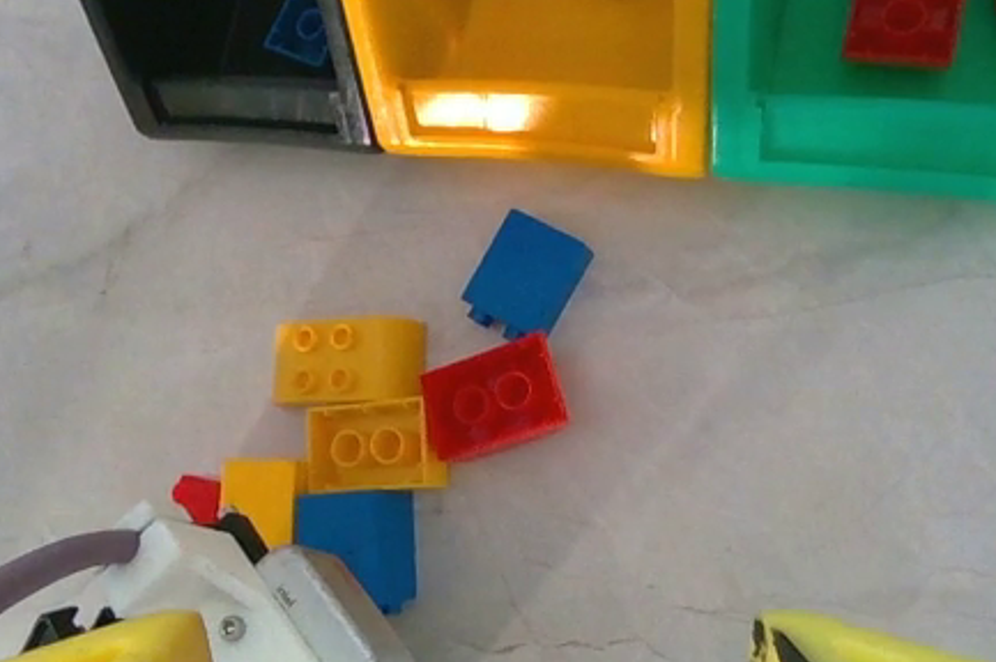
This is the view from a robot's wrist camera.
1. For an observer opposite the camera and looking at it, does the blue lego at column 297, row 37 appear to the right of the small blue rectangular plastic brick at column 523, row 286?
Yes.
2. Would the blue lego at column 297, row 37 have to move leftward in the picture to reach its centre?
No.
